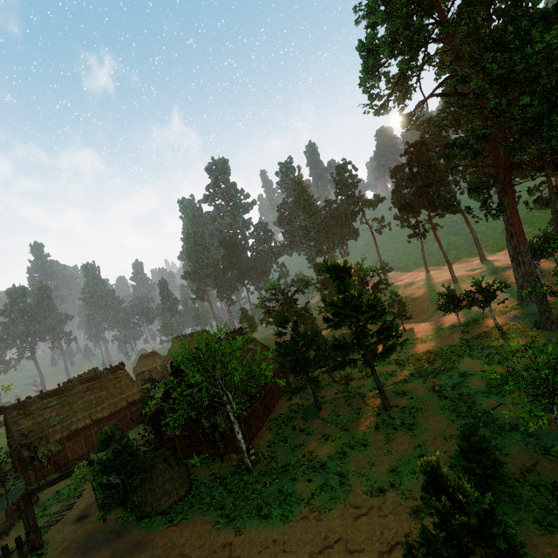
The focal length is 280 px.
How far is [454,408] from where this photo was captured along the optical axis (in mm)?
17641

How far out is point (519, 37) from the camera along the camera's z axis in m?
20.0

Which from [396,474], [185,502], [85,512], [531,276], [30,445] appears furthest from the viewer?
[30,445]

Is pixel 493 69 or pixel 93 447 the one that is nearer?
pixel 493 69

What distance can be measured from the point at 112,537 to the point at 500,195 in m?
44.6

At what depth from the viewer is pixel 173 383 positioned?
19312mm

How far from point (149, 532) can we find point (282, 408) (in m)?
13.5

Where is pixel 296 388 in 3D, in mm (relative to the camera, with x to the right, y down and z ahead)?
(1407, 9057, 23094)

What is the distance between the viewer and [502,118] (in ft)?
72.4

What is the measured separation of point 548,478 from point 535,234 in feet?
206

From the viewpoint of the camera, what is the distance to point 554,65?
65.9 ft

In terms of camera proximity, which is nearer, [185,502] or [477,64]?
[185,502]

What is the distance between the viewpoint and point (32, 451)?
1077 inches

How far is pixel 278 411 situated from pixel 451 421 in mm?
15136

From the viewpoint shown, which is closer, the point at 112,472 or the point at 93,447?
the point at 112,472

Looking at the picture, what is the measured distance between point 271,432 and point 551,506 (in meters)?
17.2

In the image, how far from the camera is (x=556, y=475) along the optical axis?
38.1ft

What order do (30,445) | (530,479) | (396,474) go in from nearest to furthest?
(530,479) < (396,474) < (30,445)

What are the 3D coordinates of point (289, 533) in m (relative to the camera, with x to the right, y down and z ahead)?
(0.49, 12.32, 13.52)

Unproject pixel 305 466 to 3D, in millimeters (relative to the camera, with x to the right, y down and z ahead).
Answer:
(1686, 11911, 17688)

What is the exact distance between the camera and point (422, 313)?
146 feet

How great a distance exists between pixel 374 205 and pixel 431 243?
74.2 feet

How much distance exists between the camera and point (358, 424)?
65.3 ft
